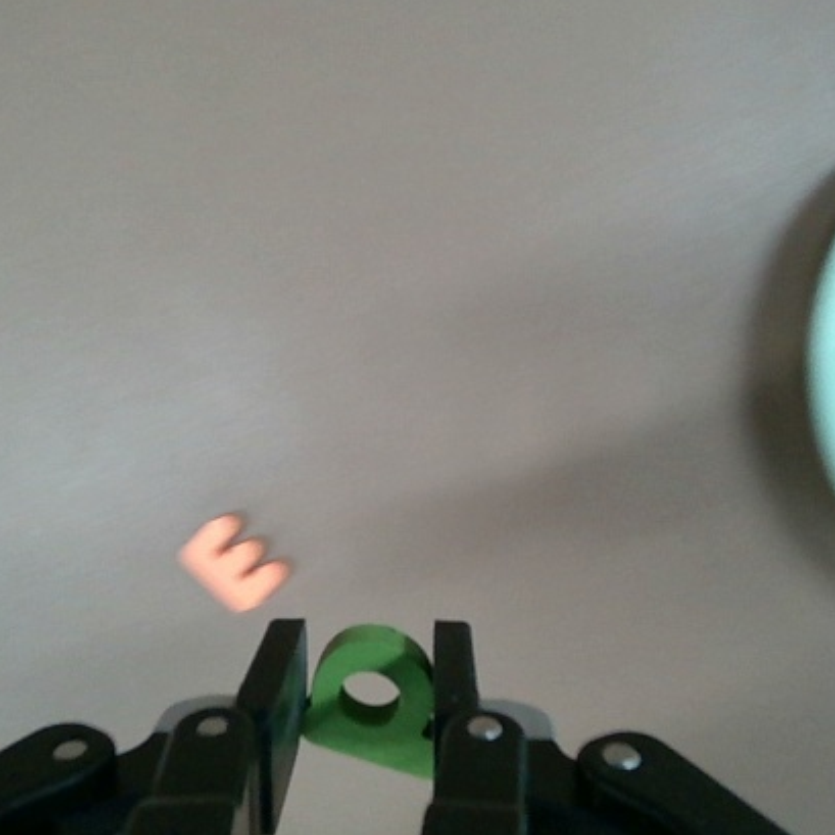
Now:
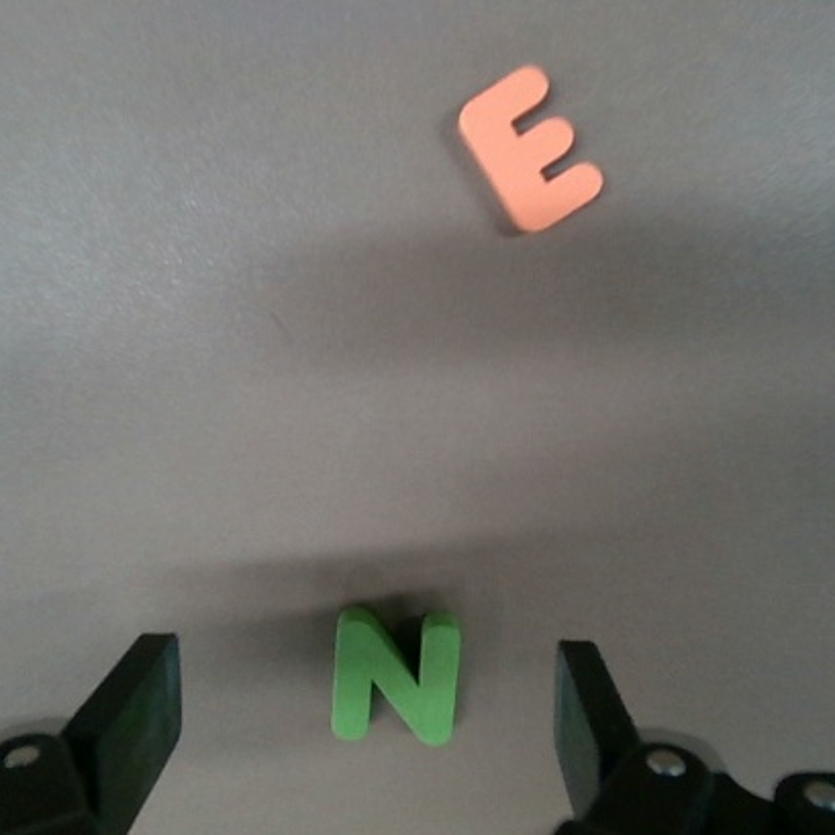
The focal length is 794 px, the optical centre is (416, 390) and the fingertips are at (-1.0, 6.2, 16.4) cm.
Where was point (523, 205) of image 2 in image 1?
[234, 599]
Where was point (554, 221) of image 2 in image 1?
[256, 601]
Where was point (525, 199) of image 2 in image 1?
[234, 596]
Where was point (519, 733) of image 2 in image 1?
out of view
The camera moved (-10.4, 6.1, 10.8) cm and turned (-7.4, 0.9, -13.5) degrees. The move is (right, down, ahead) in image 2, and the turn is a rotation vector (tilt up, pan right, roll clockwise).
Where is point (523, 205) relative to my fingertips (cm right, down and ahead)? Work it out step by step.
In image 1: (234, 599)
Lens distortion: small
Corrected for the turn = (234, 599) rotated by (7.4, -0.9, 13.5) degrees = (194, 446)
Shift in x = 194 - 523 = -329 px
Pixels from centre = 194 - 416 = -222 px
Depth = (focal length * move right - pixels from centre * move ahead) / shift = (794 * (-10.4) - (-222) * 10.8) / (-329) = (-8257.6 - (-2397.6)) / (-329) = -5860 / (-329) = 17.8 cm
Right of the camera = (x - centre x) * depth / focal length = (523 - 416) * 17.8 / 794 = 2.4 cm
Down from the camera = (y - centre y) * depth / focal length = (205 - 390) * 17.8 / 794 = -4.1 cm
Offset = (right, down, depth) - fingertips = (2.4, -4.1, 17.8) - (-1.0, 6.2, 16.4) = (3.4, -10.3, 1.4) cm
Between the fingers? no
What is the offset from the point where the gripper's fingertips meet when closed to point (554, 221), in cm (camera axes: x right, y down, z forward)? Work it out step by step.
In image 1: (256, 601)
Lens distortion: small
Corrected for the turn = (256, 601) rotated by (7.4, -0.9, 13.5) degrees = (215, 452)
Shift in x = 215 - 554 = -339 px
Pixels from centre = 215 - 416 = -201 px
Depth = (focal length * move right - pixels from centre * move ahead) / shift = (794 * (-10.4) - (-201) * 10.8) / (-339) = (-8257.6 - (-2170.8)) / (-339) = -6086.8 / (-339) = 18.0 cm
Right of the camera = (x - centre x) * depth / focal length = (554 - 416) * 18.0 / 794 = 3.1 cm
Down from the camera = (y - centre y) * depth / focal length = (221 - 390) * 18.0 / 794 = -3.8 cm
Offset = (right, down, depth) - fingertips = (3.1, -3.8, 18.0) - (-1.0, 6.2, 16.4) = (4.1, -10.0, 1.6) cm
Between the fingers? no
